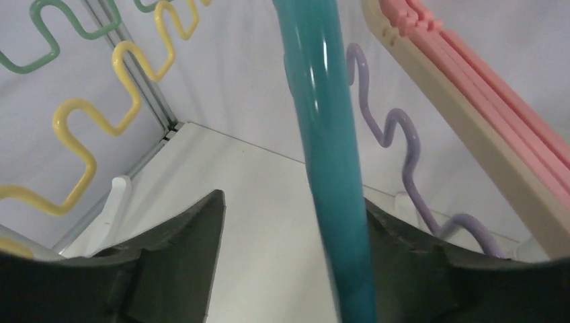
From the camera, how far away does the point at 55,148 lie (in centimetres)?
49.6

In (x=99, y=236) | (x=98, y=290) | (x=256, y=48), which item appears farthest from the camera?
(x=99, y=236)

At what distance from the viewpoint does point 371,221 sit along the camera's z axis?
0.340 ft

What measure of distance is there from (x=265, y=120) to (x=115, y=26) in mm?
307

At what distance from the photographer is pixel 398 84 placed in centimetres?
34.1

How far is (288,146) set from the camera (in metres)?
0.544

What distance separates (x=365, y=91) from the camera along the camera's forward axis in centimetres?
36.5

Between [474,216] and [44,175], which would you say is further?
[44,175]

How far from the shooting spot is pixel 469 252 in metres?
0.075

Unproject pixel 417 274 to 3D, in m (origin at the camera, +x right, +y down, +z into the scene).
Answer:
(0.031, 0.026, 0.067)

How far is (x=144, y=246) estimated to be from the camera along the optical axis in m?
0.077

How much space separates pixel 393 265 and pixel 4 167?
590 millimetres

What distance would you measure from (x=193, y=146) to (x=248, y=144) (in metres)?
0.118

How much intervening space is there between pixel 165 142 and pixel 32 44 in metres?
0.284

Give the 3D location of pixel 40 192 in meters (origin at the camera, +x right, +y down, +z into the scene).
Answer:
(-0.428, 0.054, 0.497)

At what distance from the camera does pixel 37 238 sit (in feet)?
1.696

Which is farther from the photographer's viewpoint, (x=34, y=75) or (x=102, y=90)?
(x=102, y=90)
